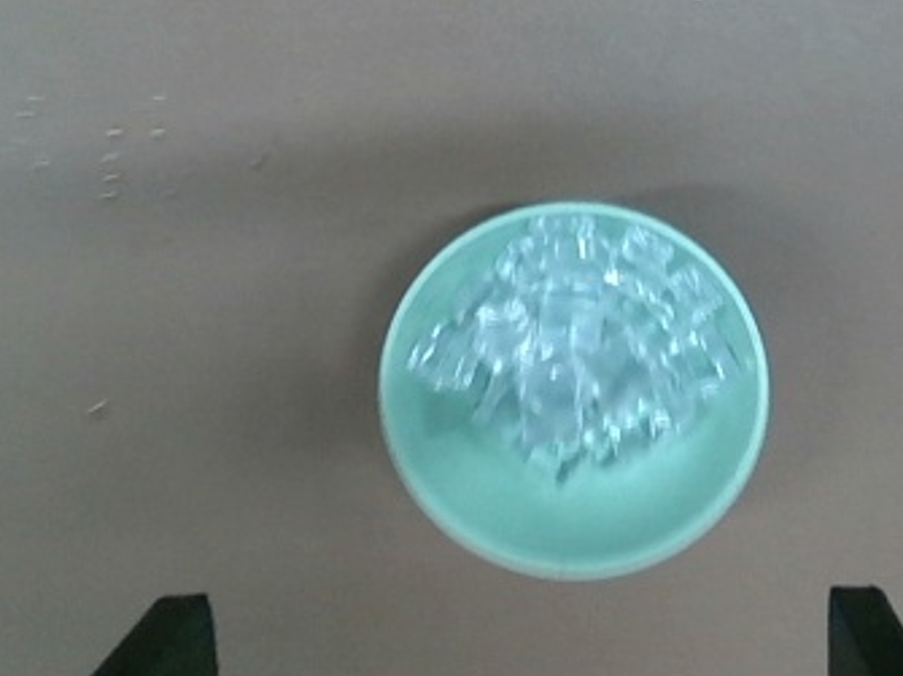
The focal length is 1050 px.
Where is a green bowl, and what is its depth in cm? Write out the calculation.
Position in the image: (618, 521)
Edge pixels: (381, 390), (766, 390)
Apparent span = 766 - 381 = 385 px
Real span ≈ 13.4 cm
Distance = focal length · real span / apparent span = 1050 · 13.4 / 385 = 36.5 cm
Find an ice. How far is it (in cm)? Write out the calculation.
Position in the image: (588, 348)
Edge pixels: (490, 265), (686, 430)
Apparent span = √((686 - 490)² + (430 - 265)²) = 256 px
Real span ≈ 9.4 cm
Distance = focal length · real span / apparent span = 1050 · 9.4 / 256 = 38.6 cm
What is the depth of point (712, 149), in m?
0.40
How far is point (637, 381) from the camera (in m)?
0.38
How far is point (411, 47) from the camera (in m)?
0.39
